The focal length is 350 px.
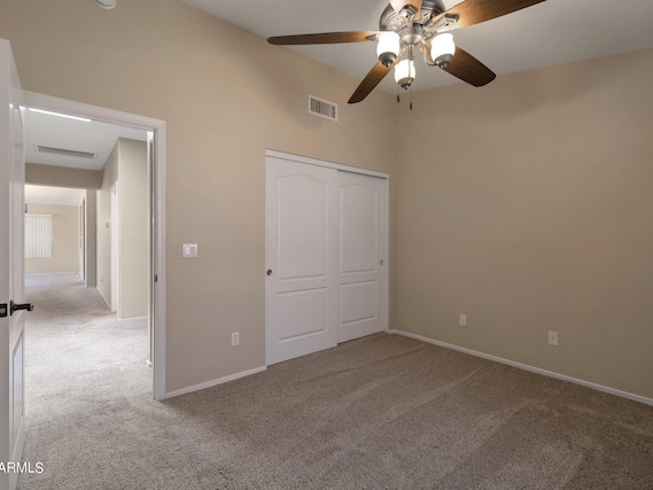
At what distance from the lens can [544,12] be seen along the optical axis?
249cm

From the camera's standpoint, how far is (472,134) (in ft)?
12.3

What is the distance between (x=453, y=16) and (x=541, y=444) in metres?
2.52

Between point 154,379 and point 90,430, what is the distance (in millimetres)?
494

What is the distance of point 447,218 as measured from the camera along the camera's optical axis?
3974 mm

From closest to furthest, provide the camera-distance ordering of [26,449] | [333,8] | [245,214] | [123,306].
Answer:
1. [26,449]
2. [333,8]
3. [245,214]
4. [123,306]

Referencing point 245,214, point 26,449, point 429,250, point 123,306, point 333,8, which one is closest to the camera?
point 26,449

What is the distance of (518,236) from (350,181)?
185 cm

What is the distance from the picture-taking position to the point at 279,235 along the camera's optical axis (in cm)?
342

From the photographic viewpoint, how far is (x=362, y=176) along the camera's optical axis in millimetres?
4201

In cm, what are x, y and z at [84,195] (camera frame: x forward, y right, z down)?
(928, -638, -130)

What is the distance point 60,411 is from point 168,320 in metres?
0.94

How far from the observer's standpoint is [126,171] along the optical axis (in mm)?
5136

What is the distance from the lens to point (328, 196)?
3822 millimetres

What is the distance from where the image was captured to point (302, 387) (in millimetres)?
2903

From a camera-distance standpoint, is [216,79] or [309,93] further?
[309,93]

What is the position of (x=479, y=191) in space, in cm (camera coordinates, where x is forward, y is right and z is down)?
(370, 161, -57)

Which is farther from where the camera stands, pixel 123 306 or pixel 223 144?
pixel 123 306

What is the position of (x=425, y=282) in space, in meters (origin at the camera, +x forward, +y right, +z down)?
(4.19, 1.18, 0.45)

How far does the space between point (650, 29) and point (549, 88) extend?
0.76 meters

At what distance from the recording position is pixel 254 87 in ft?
10.2

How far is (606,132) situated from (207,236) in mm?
3444

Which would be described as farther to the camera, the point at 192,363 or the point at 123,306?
the point at 123,306
